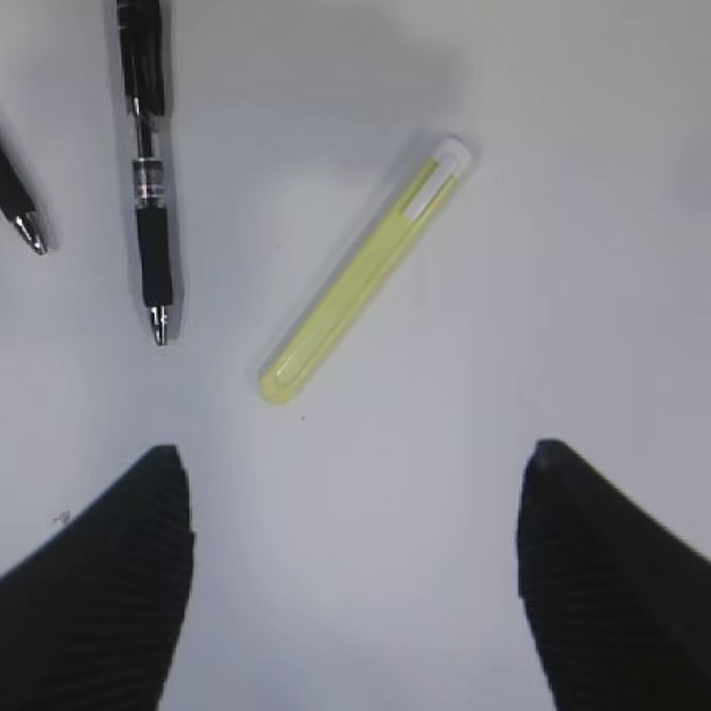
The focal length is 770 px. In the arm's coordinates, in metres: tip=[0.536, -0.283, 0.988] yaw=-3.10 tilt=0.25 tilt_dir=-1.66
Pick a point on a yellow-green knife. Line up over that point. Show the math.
Yellow-green knife: at (366, 268)
Going straight down, the gripper lands at: (326, 281)
Offset right in the picture ≈ 0.016 m
Offset up in the picture ≈ 0.006 m
Picture right, in the arm's axes = (cos(yaw), sin(yaw)) = (cos(-3.10), sin(-3.10)) = (-0.999, -0.042)
Picture up, in the arm's axes = (-sin(yaw), cos(yaw)) = (0.042, -0.999)
Move = offset right · picture right + offset up · picture up = 0.016 · (-0.999, -0.042) + 0.006 · (0.042, -0.999) = (-0.016, -0.007) m
Goal = tip + move = (0.536, -0.283) + (-0.016, -0.007) = (0.520, -0.290) m
Length of the move = √((-0.016)² + (-0.007)²) = 0.017 m
Lined up to begin with (within 0.02 m)? 0.017 < 0.02, so yes
